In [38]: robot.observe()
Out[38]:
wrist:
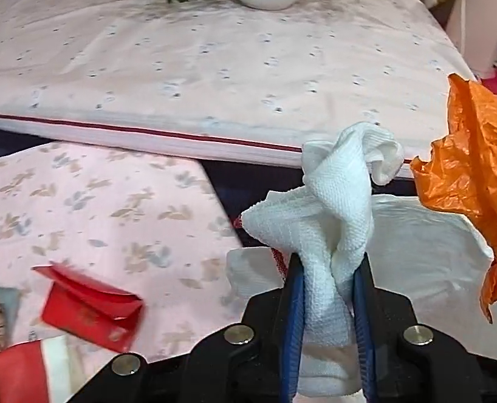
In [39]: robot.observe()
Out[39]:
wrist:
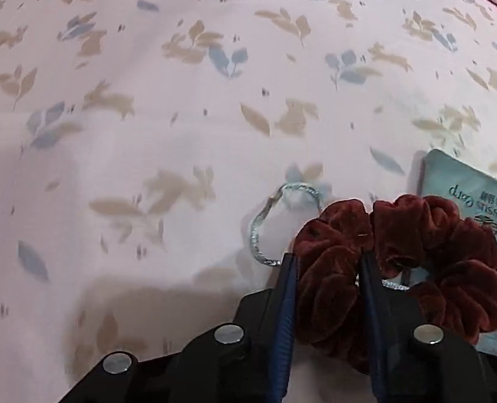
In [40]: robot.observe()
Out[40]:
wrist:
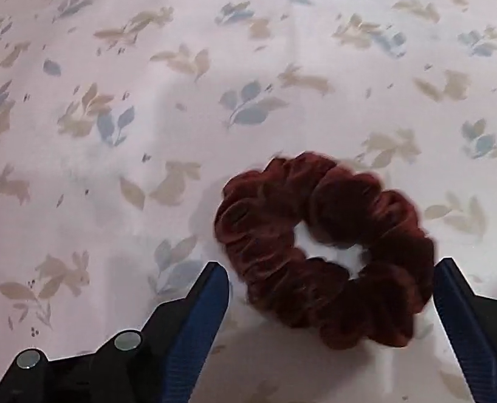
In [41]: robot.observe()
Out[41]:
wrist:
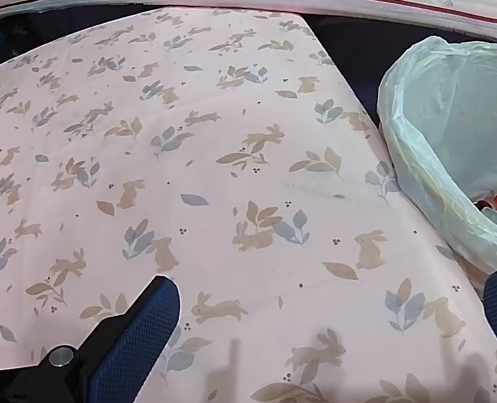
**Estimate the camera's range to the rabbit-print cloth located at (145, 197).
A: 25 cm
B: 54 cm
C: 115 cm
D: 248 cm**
A

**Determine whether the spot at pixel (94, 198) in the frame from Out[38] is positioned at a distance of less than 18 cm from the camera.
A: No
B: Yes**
A

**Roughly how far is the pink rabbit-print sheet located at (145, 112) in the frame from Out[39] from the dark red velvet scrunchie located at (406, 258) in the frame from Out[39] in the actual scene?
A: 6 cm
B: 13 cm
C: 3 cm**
B

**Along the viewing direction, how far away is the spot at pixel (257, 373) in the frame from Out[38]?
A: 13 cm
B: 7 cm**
B

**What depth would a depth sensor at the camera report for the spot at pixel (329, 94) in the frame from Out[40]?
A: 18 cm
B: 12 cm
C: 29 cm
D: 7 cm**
A

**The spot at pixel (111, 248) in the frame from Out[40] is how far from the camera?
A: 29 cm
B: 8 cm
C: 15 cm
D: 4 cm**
C

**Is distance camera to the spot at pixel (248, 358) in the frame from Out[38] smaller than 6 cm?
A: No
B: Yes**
A

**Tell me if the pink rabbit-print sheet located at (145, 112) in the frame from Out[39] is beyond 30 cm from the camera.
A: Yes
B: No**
B

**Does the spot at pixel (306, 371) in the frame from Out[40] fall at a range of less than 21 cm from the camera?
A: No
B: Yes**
B

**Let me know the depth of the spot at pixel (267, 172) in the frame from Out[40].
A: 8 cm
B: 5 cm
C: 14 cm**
C

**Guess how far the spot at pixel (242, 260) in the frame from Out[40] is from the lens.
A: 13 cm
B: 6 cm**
A

